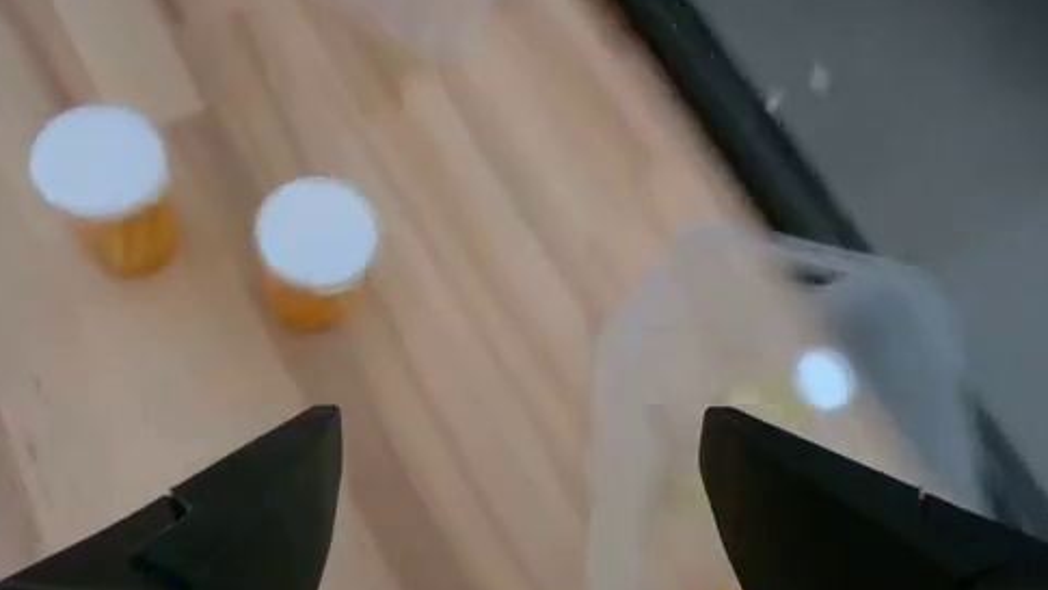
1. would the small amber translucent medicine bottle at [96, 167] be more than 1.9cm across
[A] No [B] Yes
B
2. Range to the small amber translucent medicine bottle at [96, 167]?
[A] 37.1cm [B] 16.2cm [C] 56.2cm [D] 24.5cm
D
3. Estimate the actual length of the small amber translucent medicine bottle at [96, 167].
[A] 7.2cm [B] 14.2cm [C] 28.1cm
A
